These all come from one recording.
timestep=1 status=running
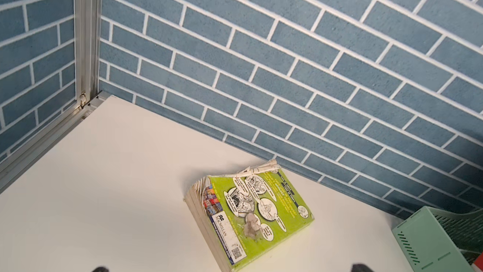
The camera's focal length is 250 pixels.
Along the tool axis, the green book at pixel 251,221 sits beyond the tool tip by 206 millimetres.
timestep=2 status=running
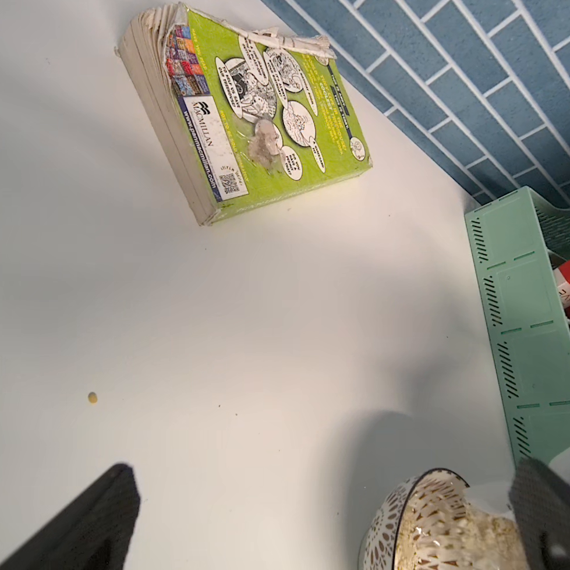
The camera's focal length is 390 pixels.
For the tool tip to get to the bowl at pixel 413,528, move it 56 millimetres right, 173 millimetres down and 84 millimetres forward.
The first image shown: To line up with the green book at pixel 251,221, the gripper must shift right.
